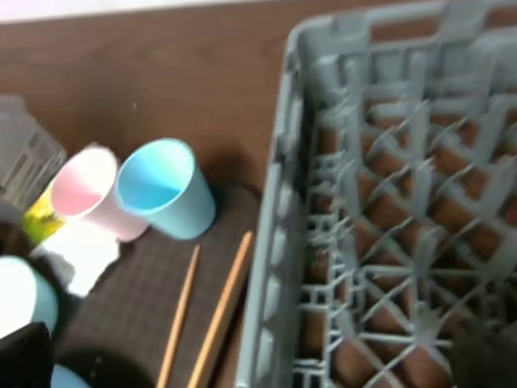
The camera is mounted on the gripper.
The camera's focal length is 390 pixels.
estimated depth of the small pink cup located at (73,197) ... 15 inches.
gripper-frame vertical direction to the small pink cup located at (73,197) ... Down.
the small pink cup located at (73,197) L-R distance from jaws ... Left 7 inches.
